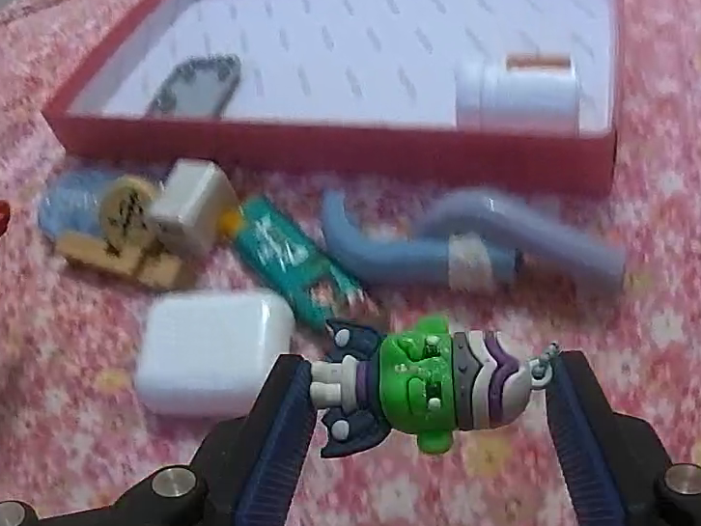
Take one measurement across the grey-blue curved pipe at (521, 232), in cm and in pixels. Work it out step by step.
Real size ≈ 6.6 cm
Opposite edges: (429, 207), (626, 261)
Size in pixels = √((626 − 429)² + (261 − 207)²) = 204 px
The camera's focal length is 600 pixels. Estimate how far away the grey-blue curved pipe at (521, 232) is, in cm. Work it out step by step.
Depth = focal length × real size / size in pixels = 600 × 6.6 / 204 = 19.4 cm
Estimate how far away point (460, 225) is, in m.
0.191
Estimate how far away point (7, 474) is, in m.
0.169
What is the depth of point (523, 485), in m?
0.156
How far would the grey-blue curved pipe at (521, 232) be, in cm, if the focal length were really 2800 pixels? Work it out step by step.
Depth = focal length × real size / size in pixels = 2800 × 6.6 / 204 = 90.6 cm
